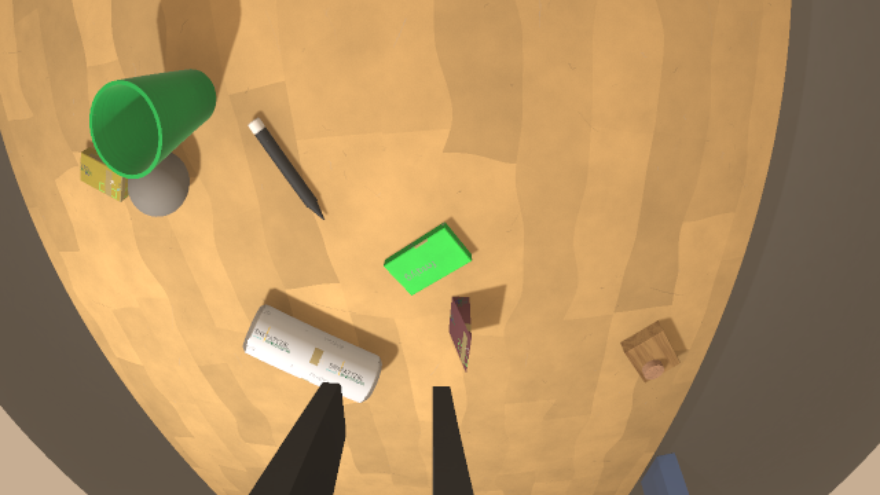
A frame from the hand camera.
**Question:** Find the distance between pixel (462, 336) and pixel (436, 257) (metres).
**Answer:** 0.074 m

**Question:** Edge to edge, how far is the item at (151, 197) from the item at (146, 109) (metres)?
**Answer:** 0.017 m

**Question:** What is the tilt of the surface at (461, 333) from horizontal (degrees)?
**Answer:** 74°

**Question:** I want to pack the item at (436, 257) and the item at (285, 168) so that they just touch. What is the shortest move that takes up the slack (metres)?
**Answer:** 0.063 m

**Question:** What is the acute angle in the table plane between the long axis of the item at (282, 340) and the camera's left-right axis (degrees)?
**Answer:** 30°

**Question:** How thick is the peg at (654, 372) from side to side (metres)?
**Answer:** 0.024 m

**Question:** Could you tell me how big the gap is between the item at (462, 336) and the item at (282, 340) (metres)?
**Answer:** 0.075 m

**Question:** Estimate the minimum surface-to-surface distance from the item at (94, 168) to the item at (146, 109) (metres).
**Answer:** 0.081 m

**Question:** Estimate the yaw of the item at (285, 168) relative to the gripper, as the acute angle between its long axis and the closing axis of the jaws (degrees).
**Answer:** 60°

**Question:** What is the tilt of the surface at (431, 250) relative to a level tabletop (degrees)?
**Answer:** 0°

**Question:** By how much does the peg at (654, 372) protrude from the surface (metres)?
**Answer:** 0.009 m

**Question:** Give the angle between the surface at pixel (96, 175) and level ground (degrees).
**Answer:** 0°

